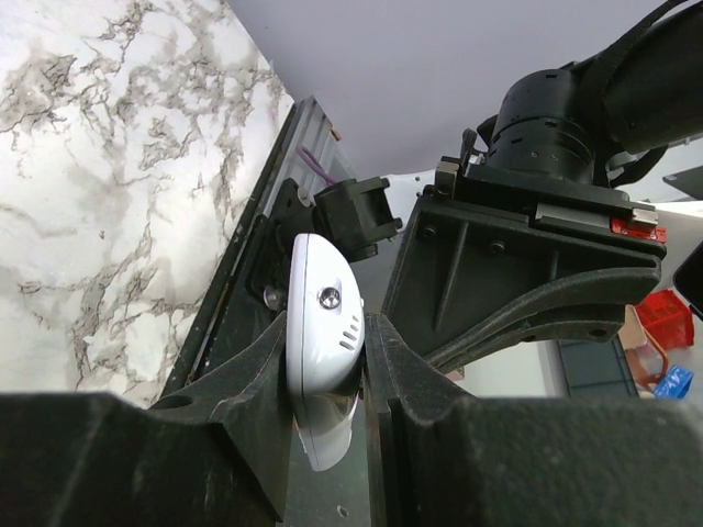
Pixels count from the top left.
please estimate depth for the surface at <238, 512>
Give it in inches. About 2.7 inches
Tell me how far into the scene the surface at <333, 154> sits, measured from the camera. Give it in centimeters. About 74.5 centimeters
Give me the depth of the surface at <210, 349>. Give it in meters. About 0.403 meters
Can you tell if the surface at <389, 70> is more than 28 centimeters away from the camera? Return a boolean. True
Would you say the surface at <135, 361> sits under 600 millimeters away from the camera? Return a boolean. True
